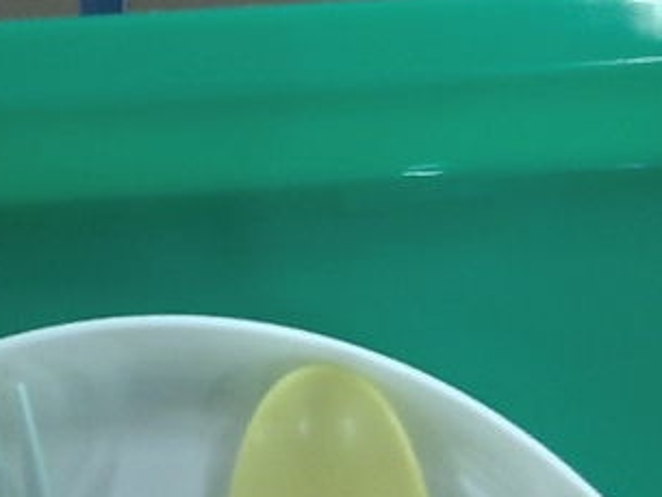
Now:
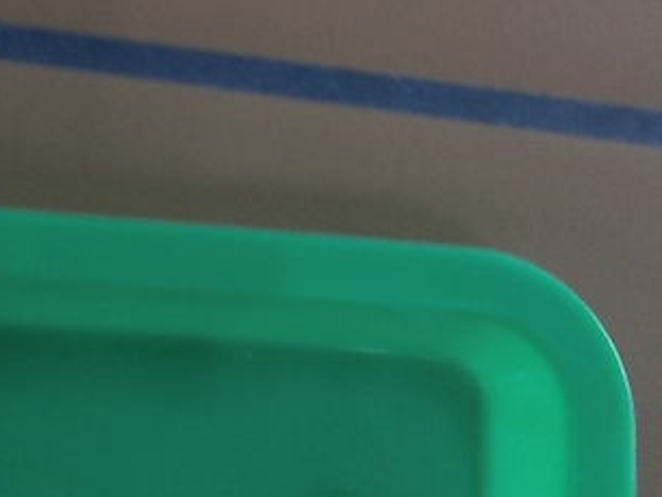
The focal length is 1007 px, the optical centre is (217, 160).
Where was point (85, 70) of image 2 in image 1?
out of view
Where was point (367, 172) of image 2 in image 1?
out of view
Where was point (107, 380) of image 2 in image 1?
[518, 244]
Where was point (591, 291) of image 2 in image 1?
out of view
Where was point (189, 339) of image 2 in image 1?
[618, 174]
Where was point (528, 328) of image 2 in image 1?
out of view
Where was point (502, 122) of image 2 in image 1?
out of view
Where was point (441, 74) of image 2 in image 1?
out of view
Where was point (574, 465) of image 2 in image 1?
out of view
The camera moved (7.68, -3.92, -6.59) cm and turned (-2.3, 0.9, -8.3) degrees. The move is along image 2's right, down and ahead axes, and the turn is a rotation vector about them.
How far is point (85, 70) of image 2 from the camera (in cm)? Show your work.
Match in image 1: out of view, so can't triangulate
Estimated depth ≈ 26.5 cm
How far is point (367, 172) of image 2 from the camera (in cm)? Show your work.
Match in image 1: out of view, so can't triangulate
Estimated depth ≈ 26.6 cm
